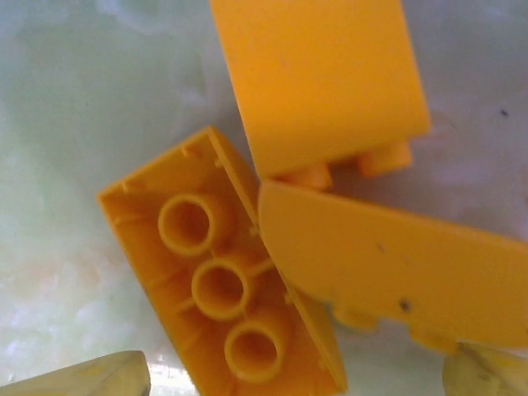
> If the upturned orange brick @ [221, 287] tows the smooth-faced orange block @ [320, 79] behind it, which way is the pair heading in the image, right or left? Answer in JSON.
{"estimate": "left"}
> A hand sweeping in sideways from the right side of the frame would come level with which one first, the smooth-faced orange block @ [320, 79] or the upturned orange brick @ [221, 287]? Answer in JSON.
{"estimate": "the smooth-faced orange block"}
